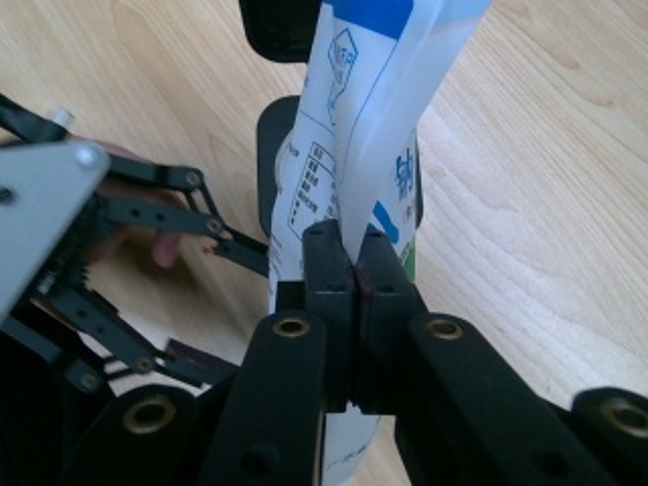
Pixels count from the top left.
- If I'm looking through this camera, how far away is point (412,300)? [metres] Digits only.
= 0.079
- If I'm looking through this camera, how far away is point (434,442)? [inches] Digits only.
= 2.6
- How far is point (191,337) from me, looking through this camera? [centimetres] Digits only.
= 26.7
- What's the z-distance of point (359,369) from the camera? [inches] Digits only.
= 3.2
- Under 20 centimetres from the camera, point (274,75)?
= Nope.
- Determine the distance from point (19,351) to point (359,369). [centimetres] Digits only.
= 26.9
